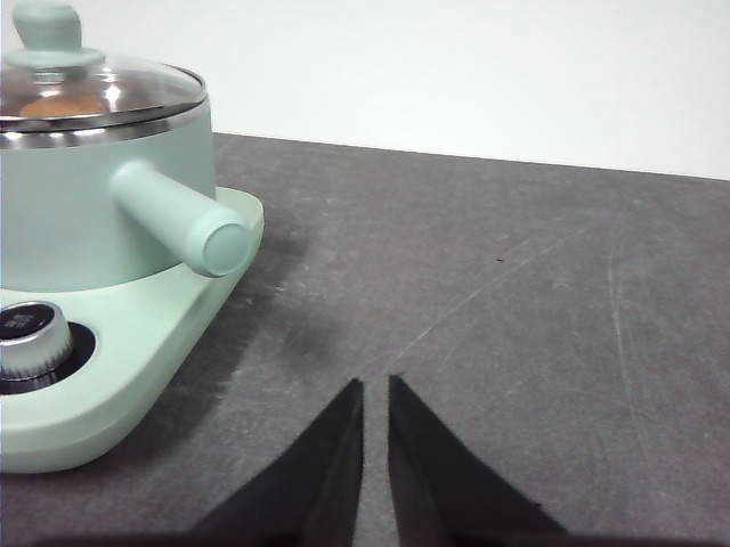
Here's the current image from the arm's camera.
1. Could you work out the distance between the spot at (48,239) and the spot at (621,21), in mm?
631
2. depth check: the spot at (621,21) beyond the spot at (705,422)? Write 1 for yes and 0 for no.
1
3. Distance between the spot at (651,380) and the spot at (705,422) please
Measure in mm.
38
